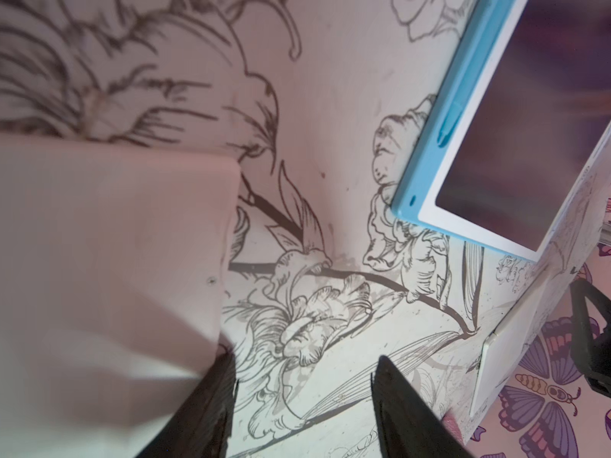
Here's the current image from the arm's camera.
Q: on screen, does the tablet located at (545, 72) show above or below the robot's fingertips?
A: Above
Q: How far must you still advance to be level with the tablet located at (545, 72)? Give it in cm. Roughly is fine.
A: About 9 cm
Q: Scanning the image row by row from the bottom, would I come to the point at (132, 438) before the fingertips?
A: Yes
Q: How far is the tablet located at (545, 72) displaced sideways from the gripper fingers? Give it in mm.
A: Right by 121 mm
